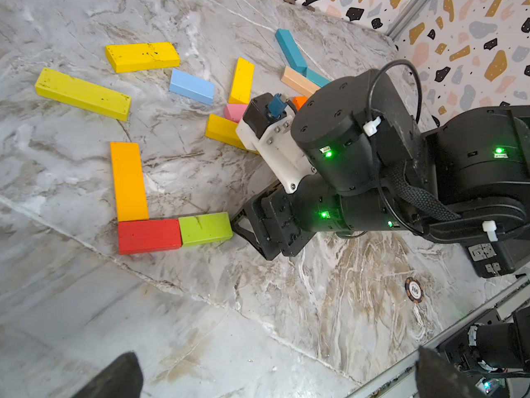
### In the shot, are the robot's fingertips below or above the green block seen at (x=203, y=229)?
The robot's fingertips appear below the green block seen at (x=203, y=229) in the shot.

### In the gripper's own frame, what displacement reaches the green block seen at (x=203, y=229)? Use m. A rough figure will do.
It's 0.09 meters left, 0.08 meters down and 0.22 meters forward.

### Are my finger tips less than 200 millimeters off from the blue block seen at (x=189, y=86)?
No.

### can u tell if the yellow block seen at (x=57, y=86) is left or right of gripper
Going by the photo, left.

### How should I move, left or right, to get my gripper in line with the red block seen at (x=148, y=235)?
Confirmed: left.

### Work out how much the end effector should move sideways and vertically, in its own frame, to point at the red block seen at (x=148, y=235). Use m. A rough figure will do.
Aligning the claw with the red block seen at (x=148, y=235) in the tool frame takes 0.14 meters left and 0.07 meters down.

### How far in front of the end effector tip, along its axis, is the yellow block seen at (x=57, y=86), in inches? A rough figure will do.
11 inches or so.

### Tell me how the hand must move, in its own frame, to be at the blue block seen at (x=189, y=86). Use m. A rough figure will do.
The fingertips will meet the blue block seen at (x=189, y=86) after a gripper-frame move of 0.12 meters left, 0.05 meters up and 0.36 meters forward.

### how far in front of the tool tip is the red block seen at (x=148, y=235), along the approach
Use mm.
186 millimeters forward.

